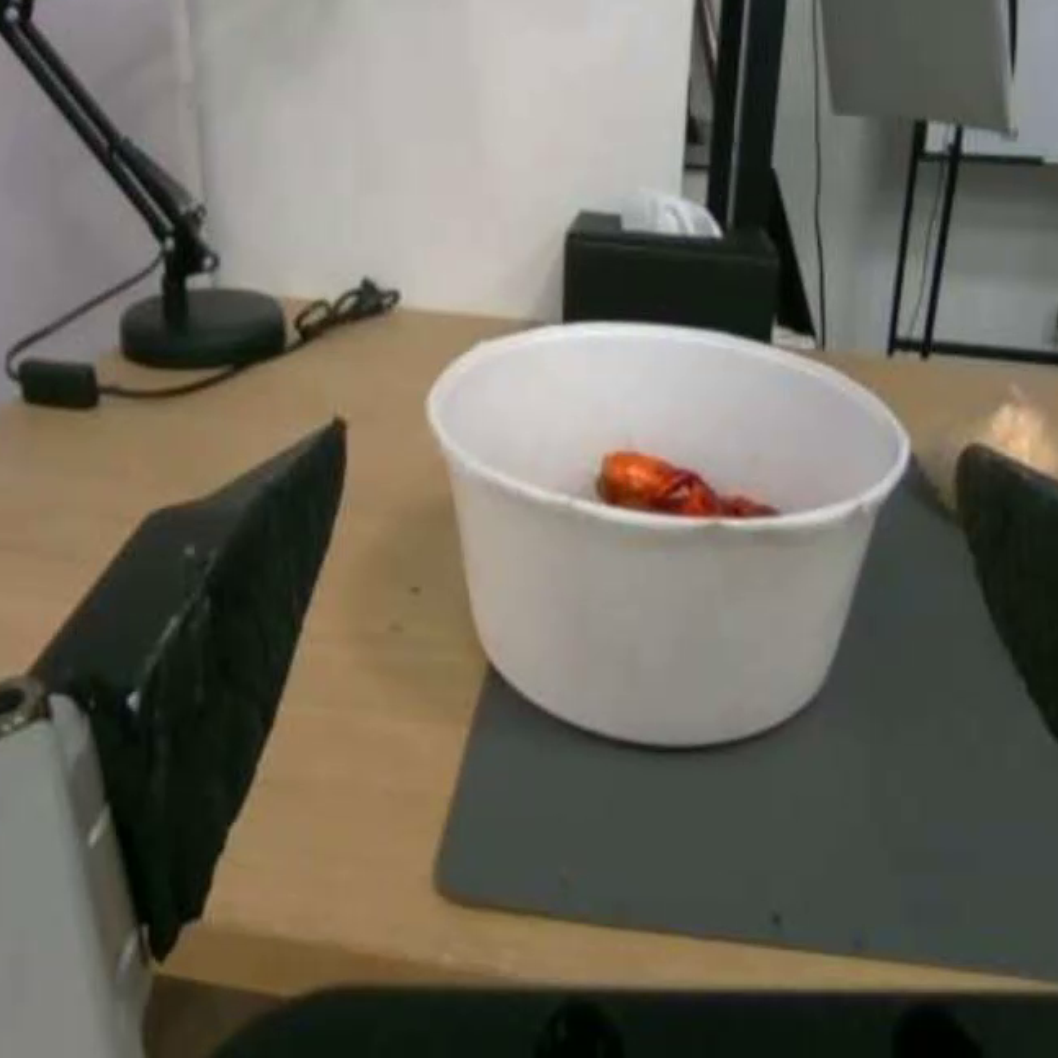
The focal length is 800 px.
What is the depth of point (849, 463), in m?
0.413
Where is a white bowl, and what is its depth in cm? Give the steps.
Pixel: (661, 630)
Edges: (447, 460), (852, 595)
Apparent size = √((852 - 447)² + (595 - 460)²) = 427 px
Real size ≈ 17.8 cm
Distance = focal length · real size / apparent size = 800 · 17.8 / 427 = 33.3 cm
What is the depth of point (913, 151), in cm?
269.9
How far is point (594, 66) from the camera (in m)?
0.814
